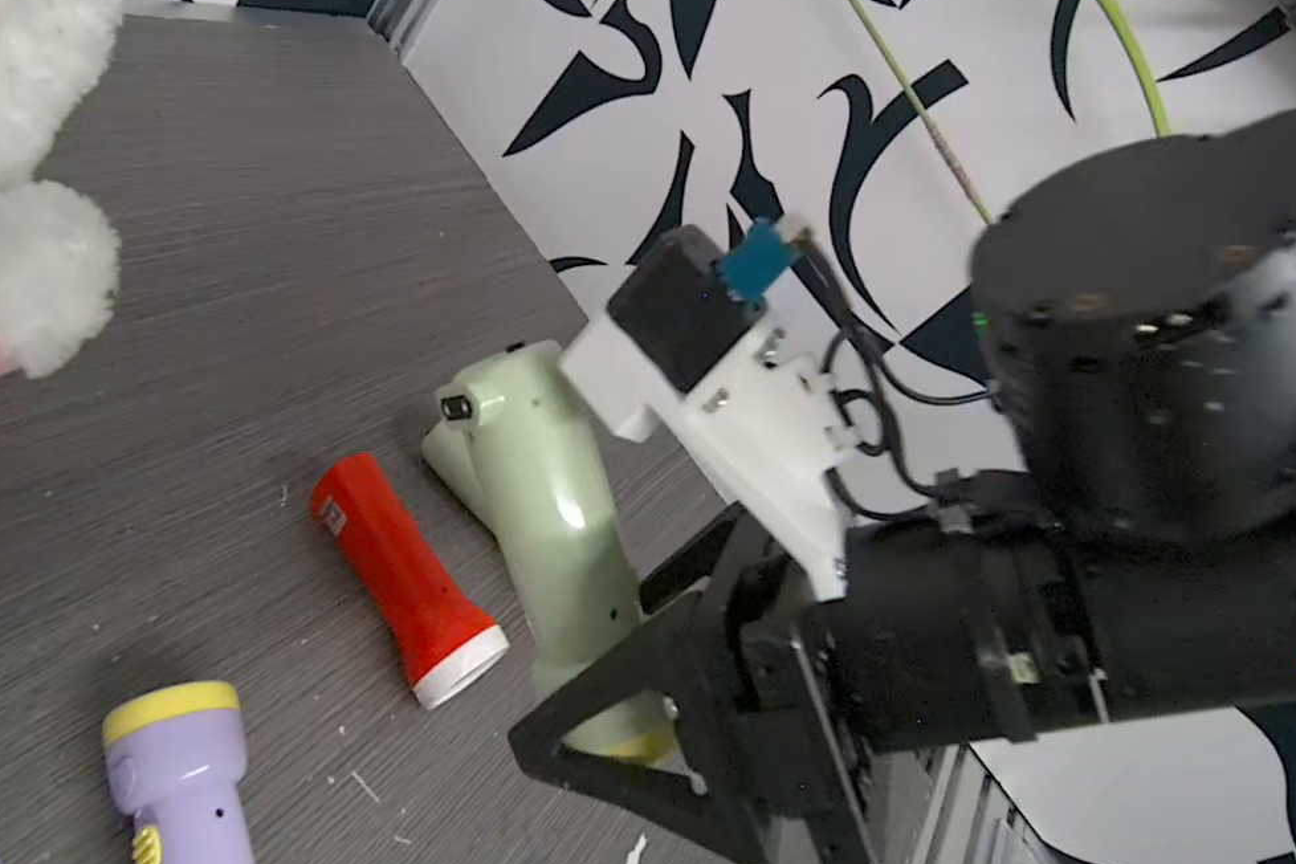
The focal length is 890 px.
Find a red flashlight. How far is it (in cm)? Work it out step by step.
Location: (453, 640)
Opposite edges: (322, 480), (471, 680)
Size in pixels = √((471 − 322)² + (680 − 480)²) = 249 px
True size ≈ 11.6 cm
Depth = focal length × true size / size in pixels = 890 × 11.6 / 249 = 41.5 cm
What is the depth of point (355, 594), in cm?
44.3
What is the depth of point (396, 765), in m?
0.408
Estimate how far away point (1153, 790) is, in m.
0.671
